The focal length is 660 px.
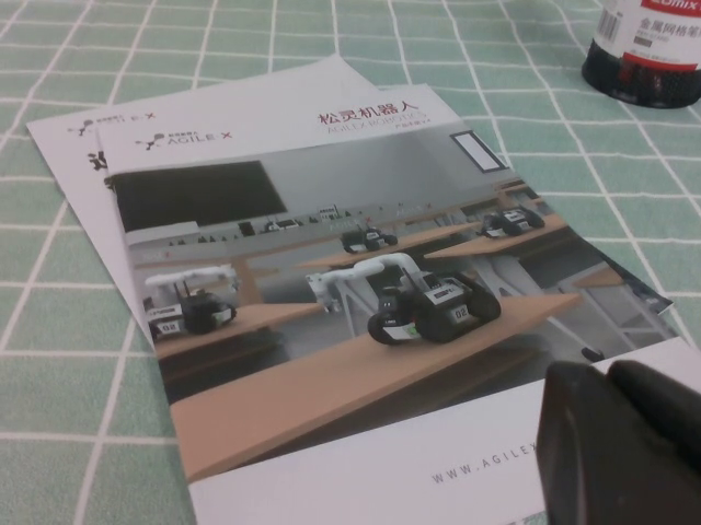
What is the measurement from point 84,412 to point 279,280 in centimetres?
10.2

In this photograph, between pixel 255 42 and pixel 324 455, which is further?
pixel 255 42

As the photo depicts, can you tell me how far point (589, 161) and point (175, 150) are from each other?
255 mm

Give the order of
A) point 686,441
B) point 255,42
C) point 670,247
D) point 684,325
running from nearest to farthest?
point 686,441
point 684,325
point 670,247
point 255,42

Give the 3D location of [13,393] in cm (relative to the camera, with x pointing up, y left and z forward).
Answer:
(-4.9, 13.3, 26.4)

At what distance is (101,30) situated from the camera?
53.4 centimetres

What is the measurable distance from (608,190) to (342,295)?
0.607ft

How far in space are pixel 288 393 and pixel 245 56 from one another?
32.9 centimetres

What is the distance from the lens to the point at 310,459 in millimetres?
243

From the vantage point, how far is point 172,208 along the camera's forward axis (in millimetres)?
355

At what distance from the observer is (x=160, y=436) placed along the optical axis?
25.1 cm

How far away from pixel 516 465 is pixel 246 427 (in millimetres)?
101

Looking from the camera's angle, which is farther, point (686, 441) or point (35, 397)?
point (35, 397)

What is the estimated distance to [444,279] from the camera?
0.322 meters

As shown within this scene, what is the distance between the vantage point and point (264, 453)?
24.4 cm

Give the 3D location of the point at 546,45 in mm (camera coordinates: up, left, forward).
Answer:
(187, -160, 558)

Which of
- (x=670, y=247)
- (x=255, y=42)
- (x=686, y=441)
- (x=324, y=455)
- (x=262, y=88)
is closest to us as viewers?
(x=686, y=441)

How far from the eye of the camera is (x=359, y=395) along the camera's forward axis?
0.875 ft

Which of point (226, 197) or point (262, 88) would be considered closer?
point (226, 197)

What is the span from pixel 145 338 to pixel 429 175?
19.0 centimetres

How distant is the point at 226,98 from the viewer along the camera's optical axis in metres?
0.455

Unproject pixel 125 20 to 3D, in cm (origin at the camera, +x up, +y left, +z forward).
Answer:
(20.5, 18.7, 55.2)

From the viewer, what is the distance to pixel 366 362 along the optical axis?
0.918ft
